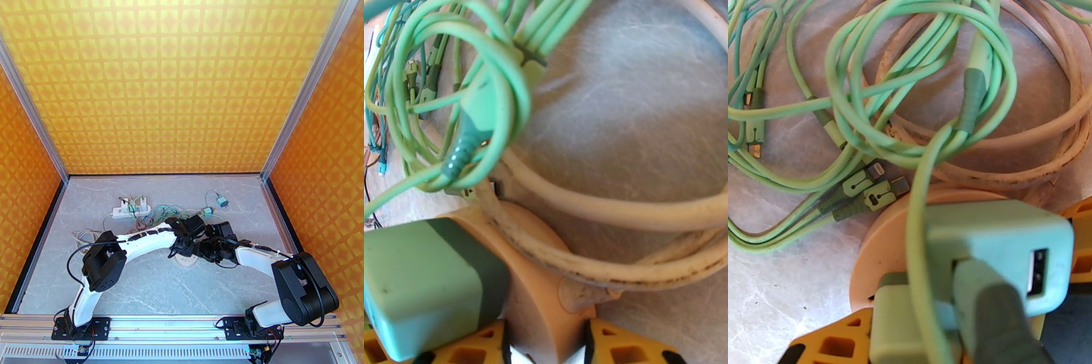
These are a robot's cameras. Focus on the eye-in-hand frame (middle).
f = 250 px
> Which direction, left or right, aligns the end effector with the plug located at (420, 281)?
left
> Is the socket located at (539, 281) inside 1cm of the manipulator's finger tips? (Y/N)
N
